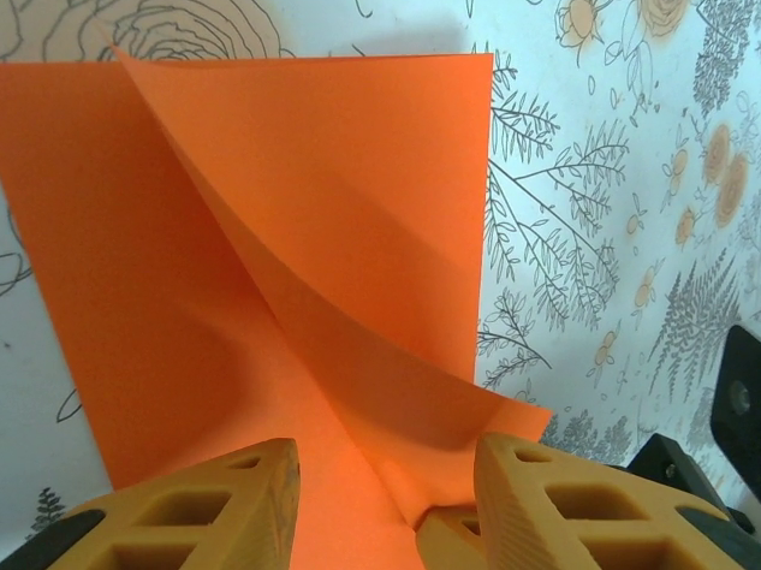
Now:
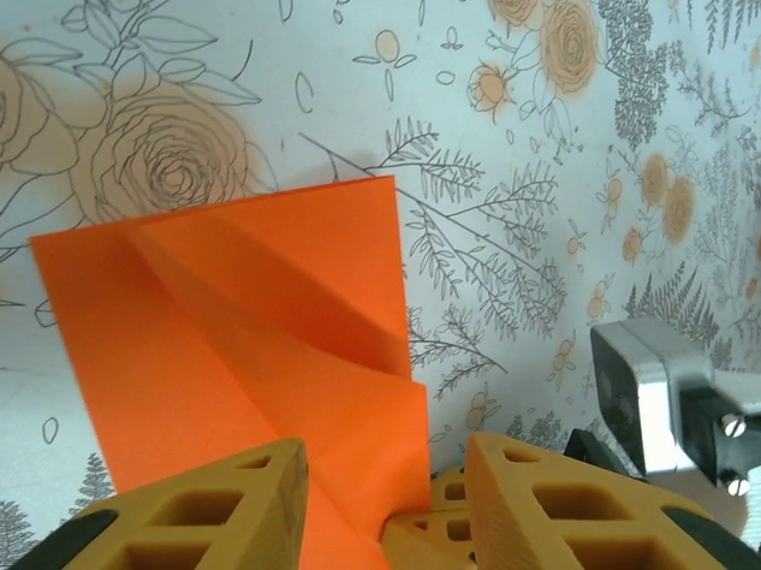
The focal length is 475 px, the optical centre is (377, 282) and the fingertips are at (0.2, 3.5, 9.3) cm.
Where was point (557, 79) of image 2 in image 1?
[648, 18]
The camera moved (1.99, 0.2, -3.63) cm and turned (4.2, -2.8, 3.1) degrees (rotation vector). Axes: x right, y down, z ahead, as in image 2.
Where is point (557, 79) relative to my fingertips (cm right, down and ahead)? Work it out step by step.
Same point in image 1: (648, 18)
Lens distortion: small
With the camera's turn undone = (648, 18) rotated by (-4.2, 2.8, -3.1) degrees = (655, 41)
Shift in x = 655 - 557 = 98 px
Pixels from centre = 655 - 377 = 278 px
Depth = (focal length * move right - pixels from centre * move ahead) / shift = (475 * 1.99 - 278 * (-3.63)) / 98 = (945.25 - (-1009.14)) / 98 = 1954.39 / 98 = 19.9 cm
Right of the camera = (x - centre x) * depth / focal length = (557 - 377) * 19.9 / 475 = 7.5 cm
Down from the camera = (y - centre y) * depth / focal length = (79 - 282) * 19.9 / 475 = -8.5 cm
From the fingertips = (right, down, depth) - fingertips = (7.5, -8.5, 19.9) - (0.2, 3.5, 9.3) = (7.3, -12.0, 10.6) cm
Between the fingers? no
